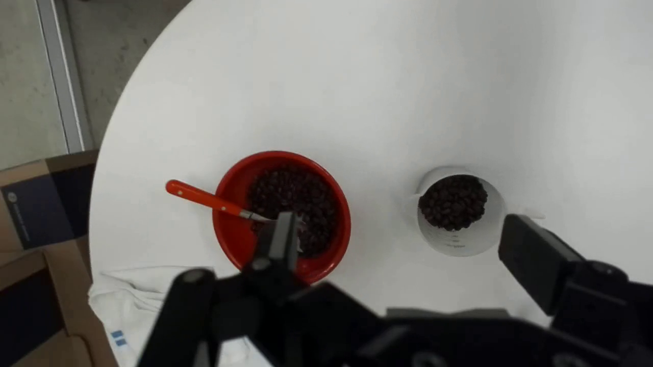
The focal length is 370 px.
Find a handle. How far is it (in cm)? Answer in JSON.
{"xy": [177, 187], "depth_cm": 43.0}
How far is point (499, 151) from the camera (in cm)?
42.3
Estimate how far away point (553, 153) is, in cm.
41.3
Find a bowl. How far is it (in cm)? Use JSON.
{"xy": [236, 237], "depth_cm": 48.7}
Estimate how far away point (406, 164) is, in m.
0.45
